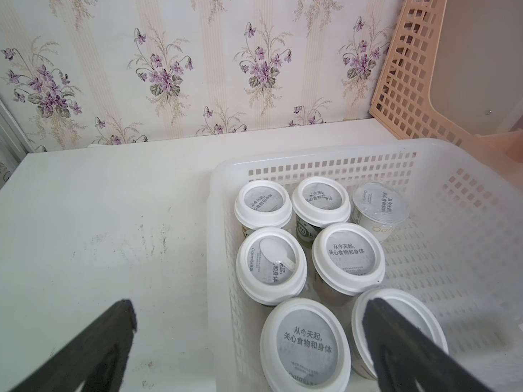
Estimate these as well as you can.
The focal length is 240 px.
Query: What forward advance puts the fingertips level with the white perforated basket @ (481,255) (centimeters)? A rough figure will do. Format: JSON
Result: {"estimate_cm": 16}
Query: Is the target, the white perforated basket, left or right of where the fingers are? Format: JSON
Result: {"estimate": "right"}
